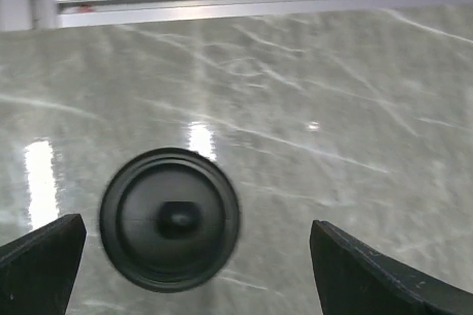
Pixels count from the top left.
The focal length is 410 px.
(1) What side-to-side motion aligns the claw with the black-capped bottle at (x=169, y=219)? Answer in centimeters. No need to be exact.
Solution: 1 cm to the left
